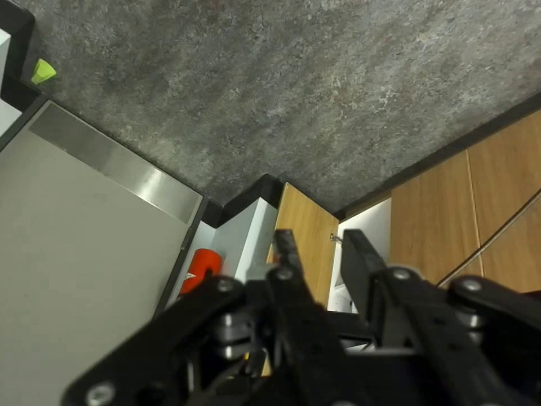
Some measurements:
- Say the depth of the grey door at (92, 270). [meters] Digits only.
= 1.75
- Need depth of point (526, 174) from the camera. [meters] Digits only.
= 1.34
- I want to know how far point (20, 34) is from the camera. [meters] Digits only.
= 1.63
- Which has more distance from the camera: point (383, 243) or point (188, 300)?
= point (383, 243)
